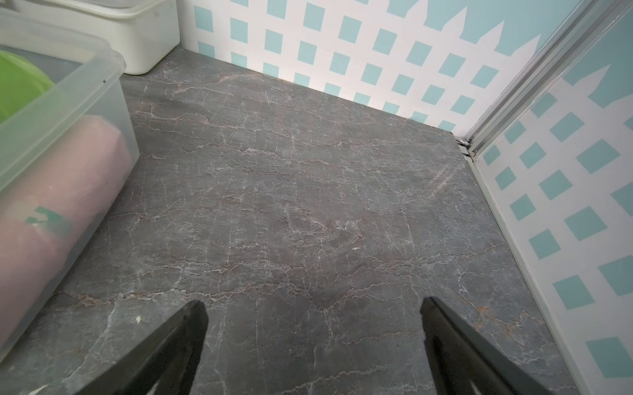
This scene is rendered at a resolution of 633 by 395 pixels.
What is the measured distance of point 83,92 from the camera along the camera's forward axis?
13.4 cm

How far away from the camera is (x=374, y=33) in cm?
37.1

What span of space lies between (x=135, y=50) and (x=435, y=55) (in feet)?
1.487

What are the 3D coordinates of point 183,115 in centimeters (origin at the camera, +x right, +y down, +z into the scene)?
(-16.2, -9.0, 28.1)

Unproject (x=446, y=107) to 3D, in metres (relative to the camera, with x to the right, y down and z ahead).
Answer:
(0.261, -0.153, 0.430)

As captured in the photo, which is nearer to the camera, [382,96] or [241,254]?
[241,254]

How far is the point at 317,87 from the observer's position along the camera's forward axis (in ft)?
1.435

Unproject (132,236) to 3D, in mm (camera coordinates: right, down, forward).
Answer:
(-145, 34, 178)

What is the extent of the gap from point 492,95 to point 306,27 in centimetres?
35.4

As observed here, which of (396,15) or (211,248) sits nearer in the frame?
(211,248)

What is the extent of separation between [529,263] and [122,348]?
46.8 centimetres

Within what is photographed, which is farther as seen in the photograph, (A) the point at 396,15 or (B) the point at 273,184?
(A) the point at 396,15

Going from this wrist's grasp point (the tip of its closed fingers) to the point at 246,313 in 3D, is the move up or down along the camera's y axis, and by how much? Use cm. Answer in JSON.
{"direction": "down", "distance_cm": 3.4}

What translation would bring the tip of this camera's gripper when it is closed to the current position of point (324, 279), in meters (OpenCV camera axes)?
(0.011, 0.021, 0.099)

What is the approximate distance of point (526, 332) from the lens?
0.209m

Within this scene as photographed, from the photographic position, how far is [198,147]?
0.253 metres

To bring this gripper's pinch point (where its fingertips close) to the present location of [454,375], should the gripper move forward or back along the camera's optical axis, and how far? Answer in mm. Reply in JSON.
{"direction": "back", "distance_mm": 19}

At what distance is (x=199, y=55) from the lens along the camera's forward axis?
0.385 metres

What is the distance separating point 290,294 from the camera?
0.591 feet

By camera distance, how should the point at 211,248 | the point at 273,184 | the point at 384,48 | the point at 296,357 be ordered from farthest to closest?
the point at 384,48
the point at 273,184
the point at 211,248
the point at 296,357

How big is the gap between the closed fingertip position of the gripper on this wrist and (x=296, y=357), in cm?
8.5

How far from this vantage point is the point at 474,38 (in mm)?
359

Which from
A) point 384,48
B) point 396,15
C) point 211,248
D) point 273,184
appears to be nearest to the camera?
point 211,248

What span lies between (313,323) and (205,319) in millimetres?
98

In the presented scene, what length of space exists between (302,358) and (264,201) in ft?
0.431

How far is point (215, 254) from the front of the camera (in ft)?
0.608
